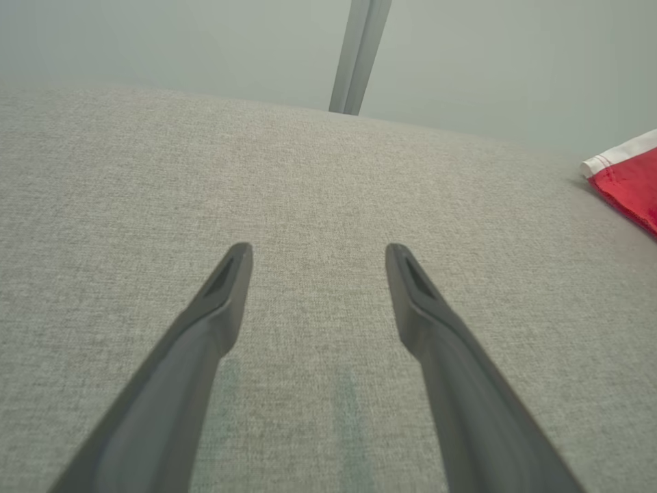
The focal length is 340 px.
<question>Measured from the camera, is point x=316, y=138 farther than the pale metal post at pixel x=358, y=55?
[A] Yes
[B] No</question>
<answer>B</answer>
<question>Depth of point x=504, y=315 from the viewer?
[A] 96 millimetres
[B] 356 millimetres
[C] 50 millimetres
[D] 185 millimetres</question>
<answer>D</answer>
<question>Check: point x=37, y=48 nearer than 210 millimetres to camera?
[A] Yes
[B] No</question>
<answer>B</answer>
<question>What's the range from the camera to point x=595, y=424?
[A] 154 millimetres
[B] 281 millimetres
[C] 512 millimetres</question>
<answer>A</answer>
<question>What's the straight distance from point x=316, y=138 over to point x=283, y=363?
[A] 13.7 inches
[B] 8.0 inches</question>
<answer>B</answer>
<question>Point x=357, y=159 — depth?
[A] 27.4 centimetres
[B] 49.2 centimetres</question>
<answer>A</answer>
